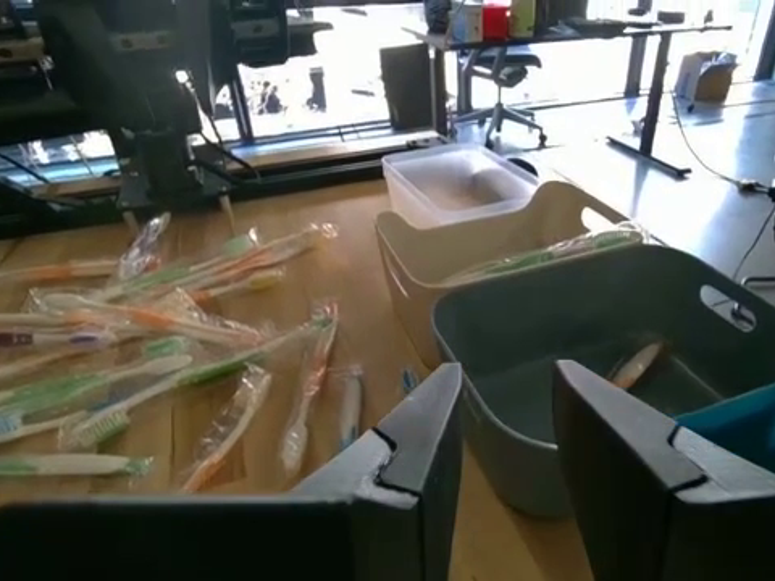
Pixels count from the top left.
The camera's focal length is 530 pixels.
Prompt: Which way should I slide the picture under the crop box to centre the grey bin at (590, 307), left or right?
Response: left

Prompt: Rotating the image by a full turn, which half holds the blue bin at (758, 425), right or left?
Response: right

